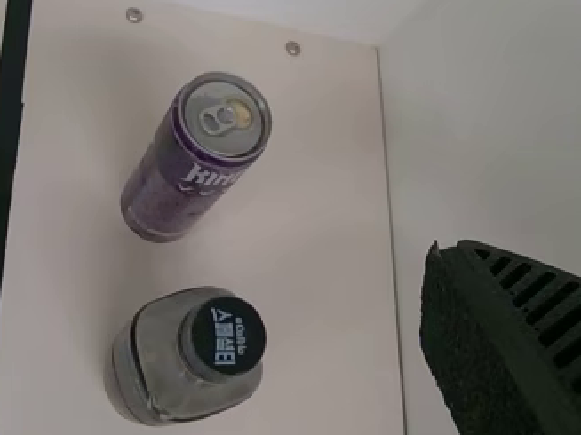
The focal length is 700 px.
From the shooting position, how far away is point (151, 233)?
0.48 m

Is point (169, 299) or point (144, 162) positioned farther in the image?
point (144, 162)

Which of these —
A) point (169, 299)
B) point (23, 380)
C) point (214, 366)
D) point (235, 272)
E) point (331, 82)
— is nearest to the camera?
point (214, 366)

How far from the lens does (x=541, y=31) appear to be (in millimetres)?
458

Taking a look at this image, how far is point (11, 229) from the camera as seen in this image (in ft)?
1.51

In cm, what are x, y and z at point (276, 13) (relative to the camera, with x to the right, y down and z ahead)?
(-1.3, -17.4, 59.5)

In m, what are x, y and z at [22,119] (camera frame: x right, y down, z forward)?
(-0.193, -0.071, 0.489)

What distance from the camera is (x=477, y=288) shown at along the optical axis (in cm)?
10.0

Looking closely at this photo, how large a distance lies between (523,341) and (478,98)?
17.47 inches

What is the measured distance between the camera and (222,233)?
1.724 feet

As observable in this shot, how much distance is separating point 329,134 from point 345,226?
8.2cm

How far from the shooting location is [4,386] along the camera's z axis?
428 mm

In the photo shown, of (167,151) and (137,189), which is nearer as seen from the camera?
(167,151)

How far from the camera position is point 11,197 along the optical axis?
46.8 centimetres

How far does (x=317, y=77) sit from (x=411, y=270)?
0.19 metres

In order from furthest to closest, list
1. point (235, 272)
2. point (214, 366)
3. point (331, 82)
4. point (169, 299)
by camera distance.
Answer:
point (331, 82) > point (235, 272) > point (169, 299) > point (214, 366)

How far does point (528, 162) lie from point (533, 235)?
0.156ft

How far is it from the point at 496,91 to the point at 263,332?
10.24 inches

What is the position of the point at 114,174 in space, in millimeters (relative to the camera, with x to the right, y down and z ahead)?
(-129, -31, 505)

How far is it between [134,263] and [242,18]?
9.53 inches

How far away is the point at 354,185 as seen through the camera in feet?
1.94

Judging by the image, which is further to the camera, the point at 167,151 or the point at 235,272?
the point at 235,272

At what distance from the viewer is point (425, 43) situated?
1.897 ft
